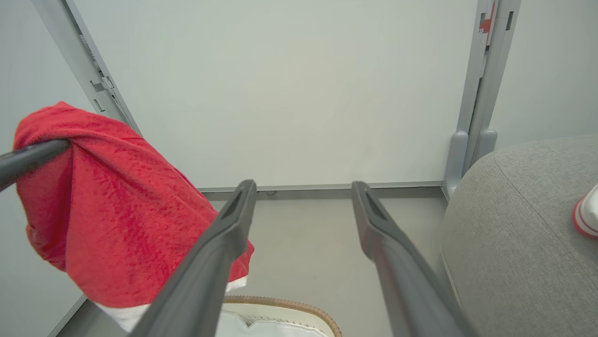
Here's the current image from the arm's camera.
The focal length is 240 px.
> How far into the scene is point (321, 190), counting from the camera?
87.8 centimetres
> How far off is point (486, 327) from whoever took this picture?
30.2 centimetres
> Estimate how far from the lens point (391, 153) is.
68.1 centimetres
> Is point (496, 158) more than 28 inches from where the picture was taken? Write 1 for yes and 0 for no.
0
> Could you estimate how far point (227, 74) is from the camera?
63.2 centimetres
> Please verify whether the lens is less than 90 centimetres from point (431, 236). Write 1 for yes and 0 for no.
1
